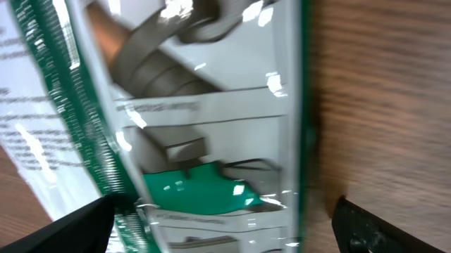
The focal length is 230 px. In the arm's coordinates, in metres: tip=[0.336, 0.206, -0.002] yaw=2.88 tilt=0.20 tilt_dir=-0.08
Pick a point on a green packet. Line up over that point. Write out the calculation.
Green packet: at (171, 77)
Where the gripper would land: (222, 209)
Error right in the picture ≈ -0.014 m
Error up in the picture ≈ 0.056 m
Picture right, in the arm's axes = (cos(yaw), sin(yaw)) = (cos(2.88), sin(2.88)) = (-0.966, 0.259)
Picture up, in the arm's axes = (-sin(yaw), cos(yaw)) = (-0.259, -0.966)
Move = error right × picture right + error up × picture up = -0.014 × (-0.966, 0.259) + 0.056 × (-0.259, -0.966) = (-0.001, -0.058) m
New position = tip + move = (0.336, 0.206) + (-0.001, -0.058) = (0.335, 0.148) m
Length of the move = √((-0.001)² + (-0.058)²) = 0.058 m
Lined up before the move (within 0.02 m)? 0.058 ≥ 0.02, so no
